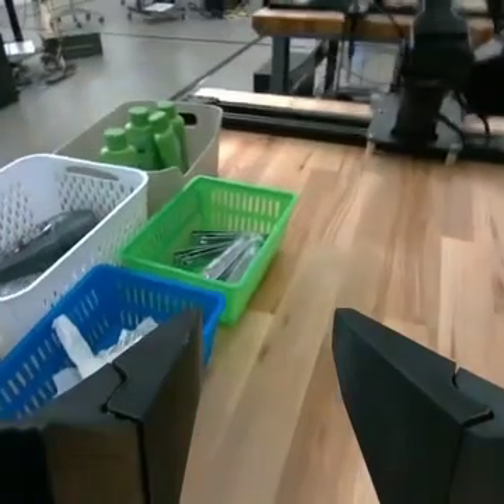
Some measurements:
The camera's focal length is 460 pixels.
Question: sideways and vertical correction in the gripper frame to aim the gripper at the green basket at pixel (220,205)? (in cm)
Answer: 2.0 to the left, 5.7 down

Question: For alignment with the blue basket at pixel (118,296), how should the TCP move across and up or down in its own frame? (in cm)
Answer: 9.9 to the left, 9.8 down

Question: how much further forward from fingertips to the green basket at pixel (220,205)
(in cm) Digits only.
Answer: 37.2

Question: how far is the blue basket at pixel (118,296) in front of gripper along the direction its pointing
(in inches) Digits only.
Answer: 9.2

